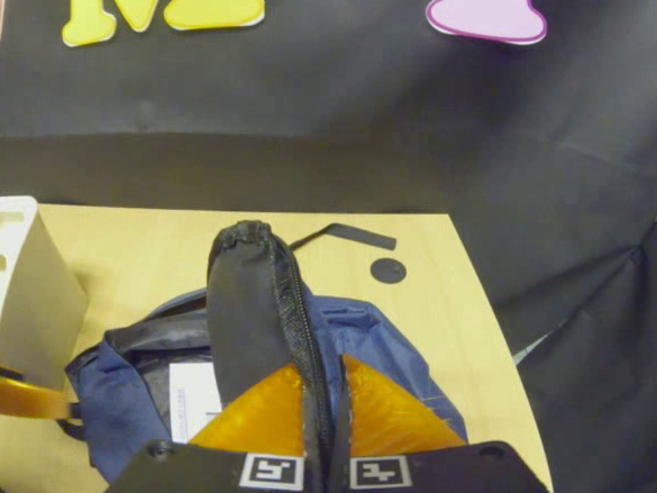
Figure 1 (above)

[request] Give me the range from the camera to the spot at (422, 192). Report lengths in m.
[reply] approx. 0.63m
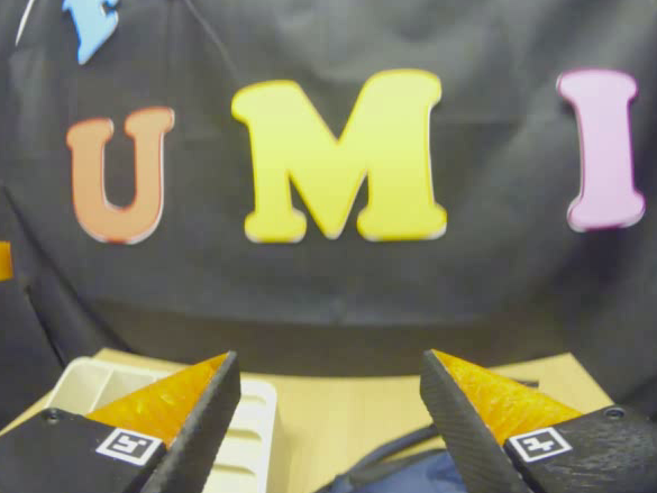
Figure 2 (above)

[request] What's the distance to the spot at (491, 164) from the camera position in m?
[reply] approx. 0.56m
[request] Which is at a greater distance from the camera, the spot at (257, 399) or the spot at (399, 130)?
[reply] the spot at (399, 130)
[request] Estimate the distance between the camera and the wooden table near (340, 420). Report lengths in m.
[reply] approx. 0.63m
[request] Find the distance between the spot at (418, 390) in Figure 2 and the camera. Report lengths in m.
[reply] approx. 0.70m
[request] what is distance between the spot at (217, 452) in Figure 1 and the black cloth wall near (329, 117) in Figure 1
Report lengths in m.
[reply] approx. 0.52m
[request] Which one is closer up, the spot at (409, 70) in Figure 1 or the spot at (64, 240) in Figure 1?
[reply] the spot at (409, 70) in Figure 1
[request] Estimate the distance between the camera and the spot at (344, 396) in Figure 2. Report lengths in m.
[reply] approx. 0.70m
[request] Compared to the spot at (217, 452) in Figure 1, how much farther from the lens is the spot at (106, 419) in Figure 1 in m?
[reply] approx. 0.23m
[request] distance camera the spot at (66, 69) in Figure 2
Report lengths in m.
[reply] approx. 0.63m
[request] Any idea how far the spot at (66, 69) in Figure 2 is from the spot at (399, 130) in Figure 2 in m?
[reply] approx. 0.80m
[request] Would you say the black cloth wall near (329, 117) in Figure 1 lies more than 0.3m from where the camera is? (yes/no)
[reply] yes
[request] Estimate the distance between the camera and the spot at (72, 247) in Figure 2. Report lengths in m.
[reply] approx. 0.74m
